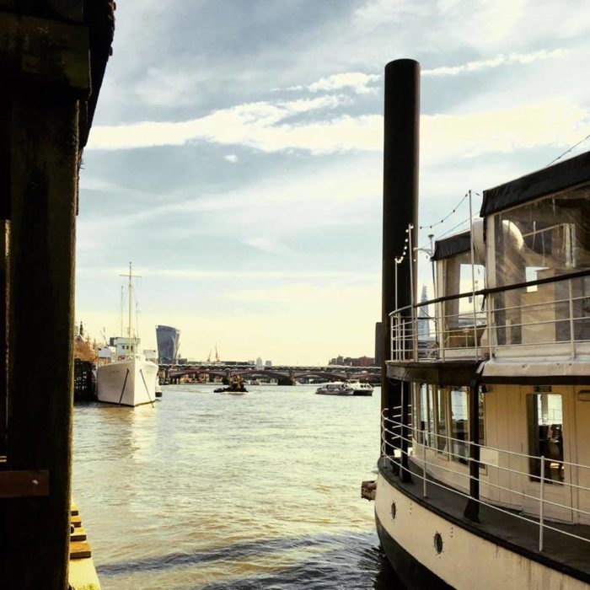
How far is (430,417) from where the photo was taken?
12281mm

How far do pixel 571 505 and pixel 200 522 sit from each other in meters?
12.7

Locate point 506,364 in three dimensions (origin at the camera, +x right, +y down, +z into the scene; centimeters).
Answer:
(267, 88, 841)

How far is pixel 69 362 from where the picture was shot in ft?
12.2

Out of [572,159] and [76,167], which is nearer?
[76,167]

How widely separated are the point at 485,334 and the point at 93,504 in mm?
15929

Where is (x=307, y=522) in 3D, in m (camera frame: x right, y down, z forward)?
(0.34, 6.41, 18.78)

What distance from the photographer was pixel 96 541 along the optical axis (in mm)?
16734

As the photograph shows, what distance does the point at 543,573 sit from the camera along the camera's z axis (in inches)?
271

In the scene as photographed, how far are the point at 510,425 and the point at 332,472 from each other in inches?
791

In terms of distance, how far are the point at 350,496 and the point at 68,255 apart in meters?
20.6

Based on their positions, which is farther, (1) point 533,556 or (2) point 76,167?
(1) point 533,556

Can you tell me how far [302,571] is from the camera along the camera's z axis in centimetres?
1430

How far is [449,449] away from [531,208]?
432 centimetres

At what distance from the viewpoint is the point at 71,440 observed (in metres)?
3.74

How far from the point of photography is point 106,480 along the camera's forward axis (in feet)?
85.9

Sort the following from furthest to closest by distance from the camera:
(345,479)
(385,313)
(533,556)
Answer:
(345,479), (385,313), (533,556)

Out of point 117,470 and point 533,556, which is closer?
point 533,556

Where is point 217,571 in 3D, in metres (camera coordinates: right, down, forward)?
(-1.66, 5.95, 14.30)

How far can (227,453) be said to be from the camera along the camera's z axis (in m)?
34.9

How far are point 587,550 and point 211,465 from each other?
2484 cm

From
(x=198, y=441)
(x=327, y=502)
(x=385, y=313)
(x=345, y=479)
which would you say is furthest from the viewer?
(x=198, y=441)

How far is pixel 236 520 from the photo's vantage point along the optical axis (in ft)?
62.2
